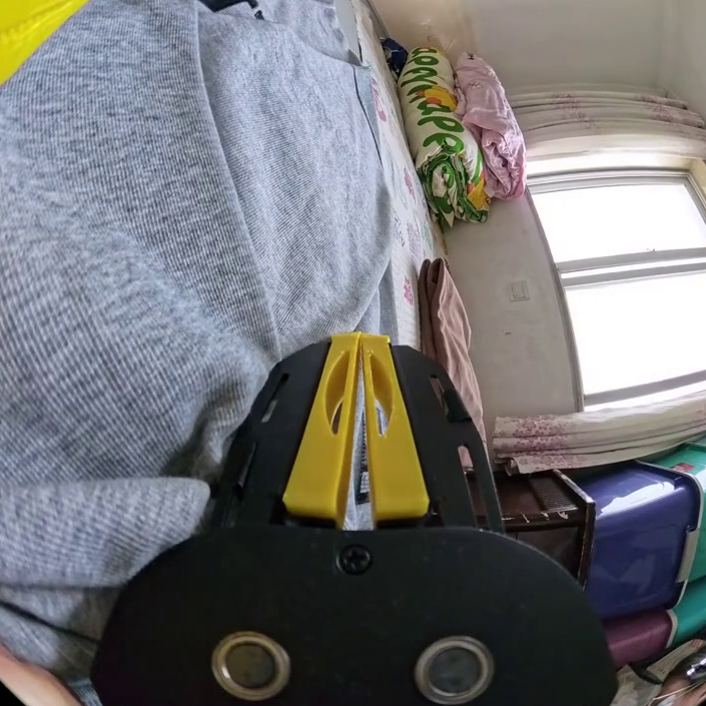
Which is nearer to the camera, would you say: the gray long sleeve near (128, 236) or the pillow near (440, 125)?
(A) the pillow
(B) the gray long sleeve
(B) the gray long sleeve
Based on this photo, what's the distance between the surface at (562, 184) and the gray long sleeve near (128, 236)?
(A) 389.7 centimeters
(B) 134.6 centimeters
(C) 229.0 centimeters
(C) 229.0 centimeters
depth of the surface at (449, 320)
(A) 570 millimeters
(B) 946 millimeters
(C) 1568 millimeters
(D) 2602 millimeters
(A) 570 millimeters
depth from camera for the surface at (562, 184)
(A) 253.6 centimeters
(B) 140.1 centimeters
(B) 140.1 centimeters
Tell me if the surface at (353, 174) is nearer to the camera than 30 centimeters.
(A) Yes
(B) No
(A) Yes
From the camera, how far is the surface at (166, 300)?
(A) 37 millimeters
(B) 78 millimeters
(B) 78 millimeters
